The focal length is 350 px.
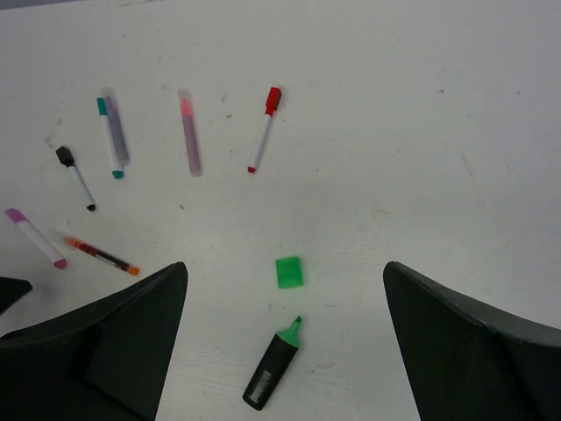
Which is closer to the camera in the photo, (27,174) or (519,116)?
(519,116)

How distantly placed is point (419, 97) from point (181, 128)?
11.32 inches

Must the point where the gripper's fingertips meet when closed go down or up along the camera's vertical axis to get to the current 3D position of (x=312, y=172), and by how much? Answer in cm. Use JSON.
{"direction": "up", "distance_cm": 6.7}

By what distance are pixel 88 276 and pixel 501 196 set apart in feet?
1.55

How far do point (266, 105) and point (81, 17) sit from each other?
0.35 m

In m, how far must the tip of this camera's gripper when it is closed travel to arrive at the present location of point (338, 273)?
0.22

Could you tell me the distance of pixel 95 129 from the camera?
1.522 feet

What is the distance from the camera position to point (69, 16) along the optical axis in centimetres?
52.2

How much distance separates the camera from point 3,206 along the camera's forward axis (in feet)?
1.54

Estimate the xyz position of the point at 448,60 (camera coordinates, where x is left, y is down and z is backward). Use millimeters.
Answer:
(-181, -174, -383)

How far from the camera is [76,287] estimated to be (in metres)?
0.42

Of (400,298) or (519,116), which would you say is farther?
(519,116)

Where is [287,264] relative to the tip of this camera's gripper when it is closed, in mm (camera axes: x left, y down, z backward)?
(-2, 33, -213)

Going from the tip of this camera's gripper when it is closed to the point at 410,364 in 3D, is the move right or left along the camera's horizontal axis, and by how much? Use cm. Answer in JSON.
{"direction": "right", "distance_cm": 4.5}

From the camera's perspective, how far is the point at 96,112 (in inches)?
18.49

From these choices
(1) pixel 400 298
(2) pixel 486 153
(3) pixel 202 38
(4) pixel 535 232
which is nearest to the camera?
(1) pixel 400 298

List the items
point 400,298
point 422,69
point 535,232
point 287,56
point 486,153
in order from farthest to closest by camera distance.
point 287,56, point 422,69, point 486,153, point 535,232, point 400,298

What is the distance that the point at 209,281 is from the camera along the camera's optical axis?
0.39 metres

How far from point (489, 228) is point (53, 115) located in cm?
57.3

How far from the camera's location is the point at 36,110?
494 millimetres

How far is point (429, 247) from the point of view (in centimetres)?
34.5

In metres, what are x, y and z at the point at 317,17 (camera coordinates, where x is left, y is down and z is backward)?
(-0.038, -0.249, -0.430)

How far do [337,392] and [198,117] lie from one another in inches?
13.80

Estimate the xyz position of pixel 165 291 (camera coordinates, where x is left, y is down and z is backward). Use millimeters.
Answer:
(44, 27, -124)

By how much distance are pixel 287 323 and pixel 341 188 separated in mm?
154

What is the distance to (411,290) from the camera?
0.12 meters

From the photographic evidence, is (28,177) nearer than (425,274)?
No
